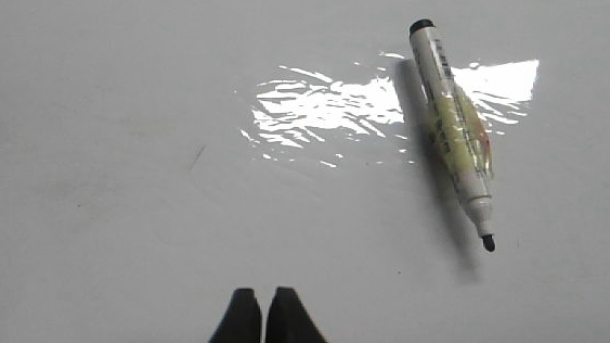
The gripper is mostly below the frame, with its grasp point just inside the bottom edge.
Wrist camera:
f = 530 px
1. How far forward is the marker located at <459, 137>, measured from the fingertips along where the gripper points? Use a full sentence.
Measured along the approach axis, the fingertips are short of the marker located at <459, 137> by 6.2 in.
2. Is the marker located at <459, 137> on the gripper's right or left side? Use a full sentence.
In the photo, the marker located at <459, 137> is found to the right of the gripper.
